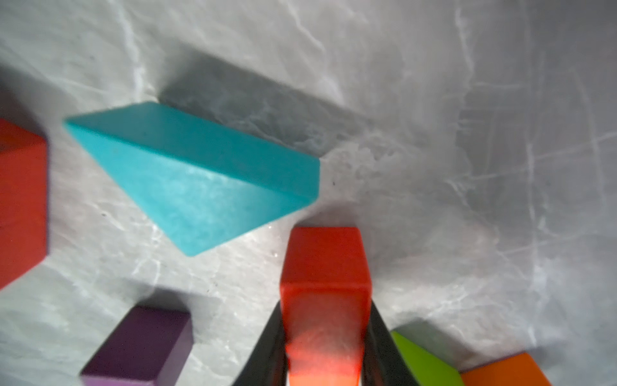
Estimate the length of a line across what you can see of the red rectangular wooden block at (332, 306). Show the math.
Actual size ≈ 2.9 cm
Opposite edges: (281, 306), (370, 306)
Size in pixels = 370 − 281 = 89 px
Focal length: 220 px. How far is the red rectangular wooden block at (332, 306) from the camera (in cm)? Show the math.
Depth = focal length × actual size ÷ size in pixels = 220 × 2.9 ÷ 89 = 7.2 cm
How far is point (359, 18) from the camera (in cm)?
6.4
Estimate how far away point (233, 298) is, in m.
0.112
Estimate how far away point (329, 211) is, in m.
0.090
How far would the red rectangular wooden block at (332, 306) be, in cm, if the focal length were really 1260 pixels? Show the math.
Depth = focal length × actual size ÷ size in pixels = 1260 × 2.9 ÷ 89 = 41.1 cm
